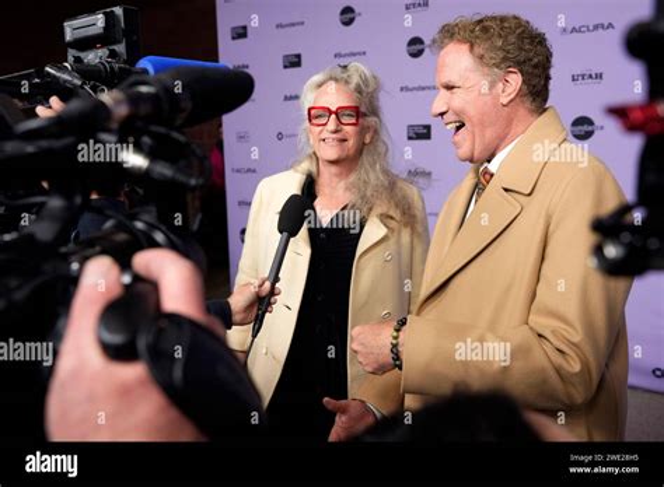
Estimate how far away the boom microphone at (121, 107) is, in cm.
45.1
